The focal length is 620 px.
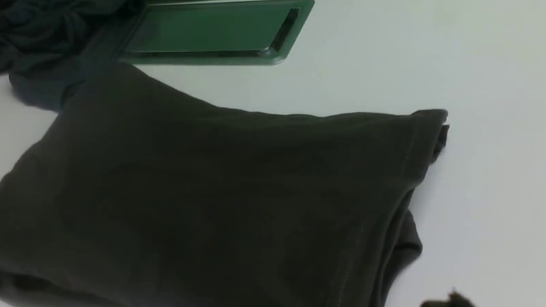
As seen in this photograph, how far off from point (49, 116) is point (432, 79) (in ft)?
1.21

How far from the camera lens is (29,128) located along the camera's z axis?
0.62 m

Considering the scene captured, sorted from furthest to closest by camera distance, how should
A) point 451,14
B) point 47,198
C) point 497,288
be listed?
point 451,14 → point 47,198 → point 497,288

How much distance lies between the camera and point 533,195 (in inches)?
15.80

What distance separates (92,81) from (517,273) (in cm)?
39.6

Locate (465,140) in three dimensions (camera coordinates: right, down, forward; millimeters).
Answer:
(140, -9, 453)

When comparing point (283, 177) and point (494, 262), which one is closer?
point (494, 262)

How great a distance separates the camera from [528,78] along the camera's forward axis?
0.49 metres

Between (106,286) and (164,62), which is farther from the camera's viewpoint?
(164,62)

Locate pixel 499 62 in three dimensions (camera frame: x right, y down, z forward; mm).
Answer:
(183, -74, 510)

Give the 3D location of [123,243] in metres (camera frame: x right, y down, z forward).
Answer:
(-0.104, 0.063, 0.431)

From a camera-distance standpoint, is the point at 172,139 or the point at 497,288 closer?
the point at 497,288

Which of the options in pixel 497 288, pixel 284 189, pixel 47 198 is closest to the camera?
pixel 497 288

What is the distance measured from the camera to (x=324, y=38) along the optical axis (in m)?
0.60

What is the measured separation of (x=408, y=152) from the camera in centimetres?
41.9

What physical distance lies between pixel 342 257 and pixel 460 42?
27.7cm

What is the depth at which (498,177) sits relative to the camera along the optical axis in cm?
42.0

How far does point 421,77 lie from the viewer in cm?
51.9

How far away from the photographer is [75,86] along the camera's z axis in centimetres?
63.6

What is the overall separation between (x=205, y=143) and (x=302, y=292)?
0.595 ft

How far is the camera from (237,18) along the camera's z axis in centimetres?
67.0

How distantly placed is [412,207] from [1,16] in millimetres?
530

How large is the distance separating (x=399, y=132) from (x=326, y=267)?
5.18 inches
